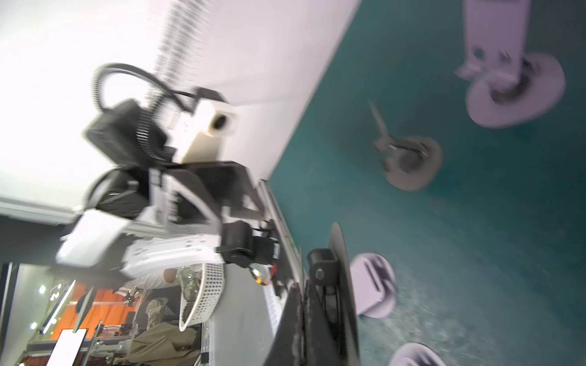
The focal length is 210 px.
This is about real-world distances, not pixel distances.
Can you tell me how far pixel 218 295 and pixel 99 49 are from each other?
2.469 ft

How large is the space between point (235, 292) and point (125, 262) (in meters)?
0.35

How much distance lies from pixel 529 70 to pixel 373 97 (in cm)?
23.0

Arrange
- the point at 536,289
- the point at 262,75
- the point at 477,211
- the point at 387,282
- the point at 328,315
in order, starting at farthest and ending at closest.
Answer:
the point at 262,75 → the point at 387,282 → the point at 477,211 → the point at 536,289 → the point at 328,315

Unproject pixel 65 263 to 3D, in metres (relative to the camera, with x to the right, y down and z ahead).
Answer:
(-0.399, 0.136, 0.350)

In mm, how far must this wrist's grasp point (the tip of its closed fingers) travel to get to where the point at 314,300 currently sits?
21

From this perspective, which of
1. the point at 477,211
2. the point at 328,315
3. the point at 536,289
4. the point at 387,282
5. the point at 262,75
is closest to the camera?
the point at 328,315

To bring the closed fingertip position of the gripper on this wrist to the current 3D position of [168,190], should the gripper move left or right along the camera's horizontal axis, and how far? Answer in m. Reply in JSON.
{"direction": "left", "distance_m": 0.139}

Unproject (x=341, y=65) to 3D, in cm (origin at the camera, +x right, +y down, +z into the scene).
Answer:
(11.6, -29.4, 57.4)

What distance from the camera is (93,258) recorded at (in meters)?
0.37

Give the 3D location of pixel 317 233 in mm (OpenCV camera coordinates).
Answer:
(39, 111, 442)

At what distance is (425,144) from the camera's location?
0.31 m

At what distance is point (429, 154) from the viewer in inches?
11.90

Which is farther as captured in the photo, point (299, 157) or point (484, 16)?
point (299, 157)

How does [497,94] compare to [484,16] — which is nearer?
[484,16]

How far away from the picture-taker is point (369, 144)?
0.40m

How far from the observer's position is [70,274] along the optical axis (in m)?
0.36

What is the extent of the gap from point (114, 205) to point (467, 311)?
467 mm

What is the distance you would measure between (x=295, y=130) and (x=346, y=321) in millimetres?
628

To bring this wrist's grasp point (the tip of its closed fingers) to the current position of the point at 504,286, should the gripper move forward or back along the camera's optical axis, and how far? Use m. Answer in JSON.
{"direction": "forward", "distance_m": 0.108}

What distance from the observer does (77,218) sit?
1.066ft

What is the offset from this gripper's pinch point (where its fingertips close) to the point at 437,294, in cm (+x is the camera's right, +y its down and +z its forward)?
(16.2, 7.8, 14.9)

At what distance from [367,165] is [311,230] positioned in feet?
0.59

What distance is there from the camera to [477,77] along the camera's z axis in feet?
0.93

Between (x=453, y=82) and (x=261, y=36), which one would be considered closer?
(x=453, y=82)

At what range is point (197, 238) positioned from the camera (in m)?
0.45

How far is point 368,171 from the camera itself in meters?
0.38
